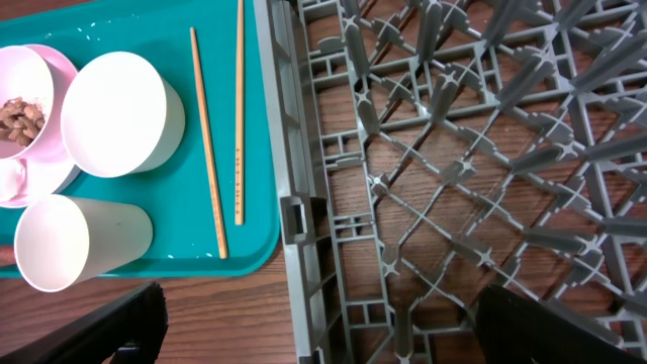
Of the teal tray at [143, 26] and the white bowl at [122, 115], the object located farther from the end-effector's fingertips is the teal tray.
With the grey rack at [295, 134] as reference, camera depth of the teal tray at [143, 26]: farther.
direction to move the grey rack at [295, 134] to reach the white bowl at [122, 115], left or right: left
Horizontally, the white cup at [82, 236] falls on this side of the gripper in the photo: left
